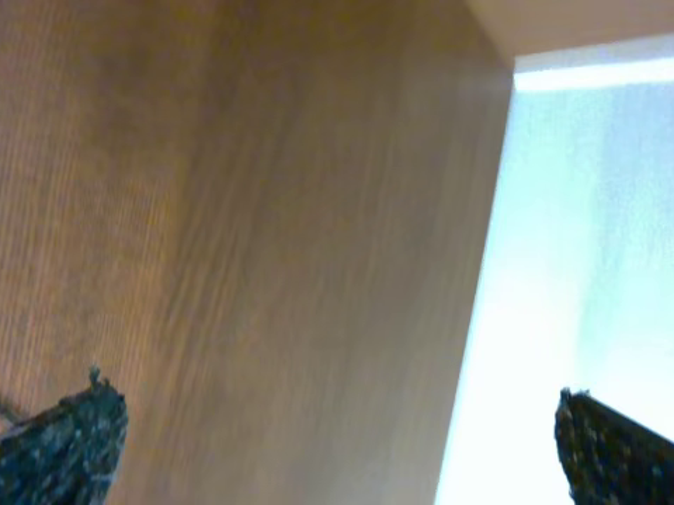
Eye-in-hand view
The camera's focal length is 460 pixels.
Depth to the spot at pixel column 555, row 469, please.
A: 1.071 m B: 0.493 m
B
Depth estimate for the spot at pixel column 427, row 413, please.
A: 0.303 m B: 0.464 m C: 0.710 m D: 0.198 m
B
How far does the spot at pixel column 514, row 191 sit from the spot at pixel column 492, row 450?
A: 0.311 m B: 0.632 m
A
